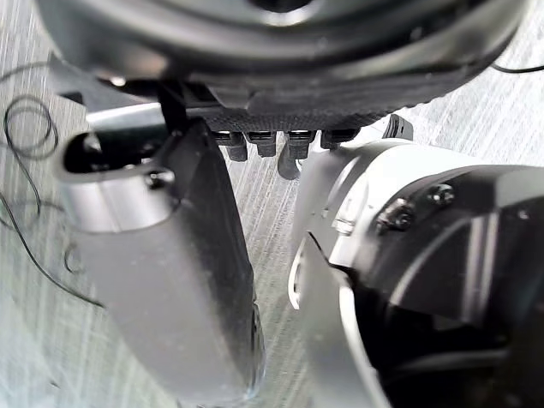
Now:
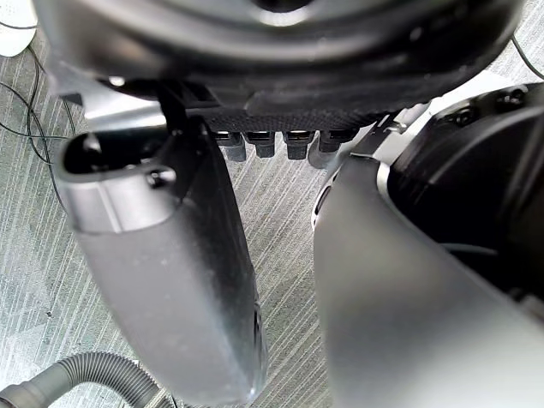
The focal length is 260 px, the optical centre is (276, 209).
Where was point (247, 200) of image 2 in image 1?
hidden
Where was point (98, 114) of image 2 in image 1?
on the gripper
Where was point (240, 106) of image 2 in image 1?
on the gripper
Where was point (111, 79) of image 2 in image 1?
on the gripper
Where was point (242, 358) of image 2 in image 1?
on the gripper
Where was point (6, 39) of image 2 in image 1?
out of view
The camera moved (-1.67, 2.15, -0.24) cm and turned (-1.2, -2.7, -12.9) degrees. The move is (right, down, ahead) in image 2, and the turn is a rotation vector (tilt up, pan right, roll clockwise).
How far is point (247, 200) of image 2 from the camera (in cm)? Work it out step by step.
Match in image 1: hidden, so can't triangulate
Depth by eye ≈ 69.2 cm
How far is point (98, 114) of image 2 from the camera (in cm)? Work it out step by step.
Match in image 1: it moves with the camera, so can't triangulate
Depth by eye ≈ 4.9 cm
